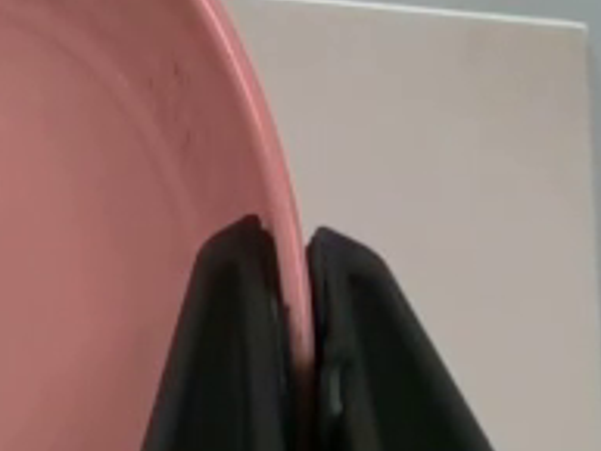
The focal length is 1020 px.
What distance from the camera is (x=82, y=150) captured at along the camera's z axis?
0.162 meters

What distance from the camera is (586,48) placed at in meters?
0.693

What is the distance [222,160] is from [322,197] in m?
0.429

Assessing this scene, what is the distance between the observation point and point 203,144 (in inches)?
5.72

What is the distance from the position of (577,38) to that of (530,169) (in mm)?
157

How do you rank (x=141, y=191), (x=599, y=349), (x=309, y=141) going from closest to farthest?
(x=141, y=191)
(x=599, y=349)
(x=309, y=141)

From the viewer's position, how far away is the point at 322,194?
56.9 cm

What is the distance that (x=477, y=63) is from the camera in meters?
0.677

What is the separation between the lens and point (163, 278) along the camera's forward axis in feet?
0.497

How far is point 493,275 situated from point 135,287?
0.383m

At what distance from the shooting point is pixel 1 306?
167mm

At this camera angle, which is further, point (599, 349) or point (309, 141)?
point (309, 141)

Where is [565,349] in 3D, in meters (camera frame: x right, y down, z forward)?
(0.120, 0.058, 0.477)

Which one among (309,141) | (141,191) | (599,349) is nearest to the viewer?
(141,191)

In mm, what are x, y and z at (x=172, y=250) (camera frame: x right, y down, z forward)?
(-20, 4, 151)

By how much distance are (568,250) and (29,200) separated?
0.410m

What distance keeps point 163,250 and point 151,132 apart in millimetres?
18

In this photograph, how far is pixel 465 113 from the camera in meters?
0.631

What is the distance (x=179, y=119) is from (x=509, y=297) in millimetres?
377

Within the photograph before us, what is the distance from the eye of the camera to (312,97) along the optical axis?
645 millimetres

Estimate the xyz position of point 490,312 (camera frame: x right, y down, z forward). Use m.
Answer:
(0.089, 0.043, 0.496)
